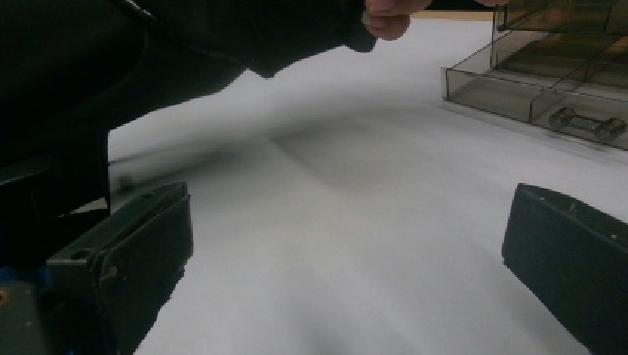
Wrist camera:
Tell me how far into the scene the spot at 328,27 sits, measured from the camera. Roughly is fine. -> 8 inches
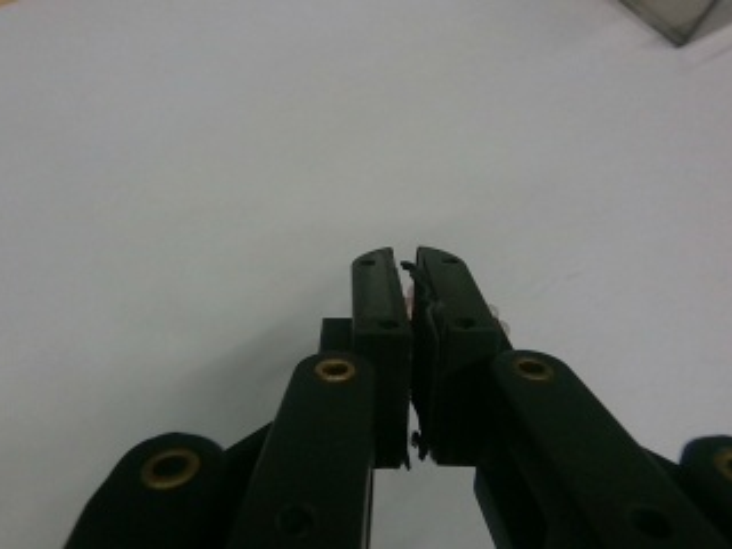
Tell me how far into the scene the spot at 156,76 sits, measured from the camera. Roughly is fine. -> 9 inches
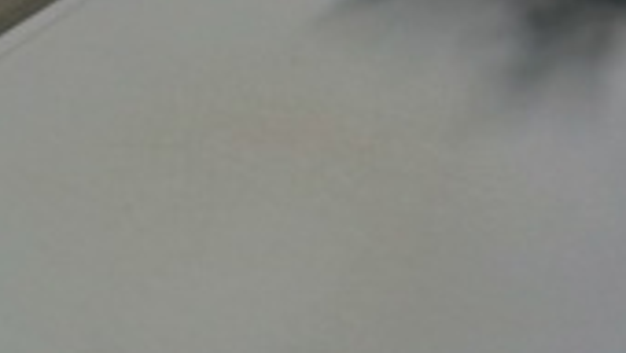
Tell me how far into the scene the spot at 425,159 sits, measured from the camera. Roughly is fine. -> 12 inches
